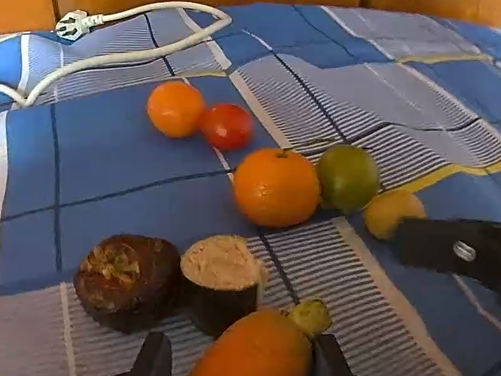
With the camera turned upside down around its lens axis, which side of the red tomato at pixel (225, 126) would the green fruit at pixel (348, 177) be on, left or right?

Left.

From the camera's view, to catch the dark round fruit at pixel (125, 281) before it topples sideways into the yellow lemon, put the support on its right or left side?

Right.

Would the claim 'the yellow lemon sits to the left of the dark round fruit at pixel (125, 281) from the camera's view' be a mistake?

Yes.

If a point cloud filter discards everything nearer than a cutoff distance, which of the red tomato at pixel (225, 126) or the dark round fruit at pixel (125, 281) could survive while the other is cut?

The red tomato.

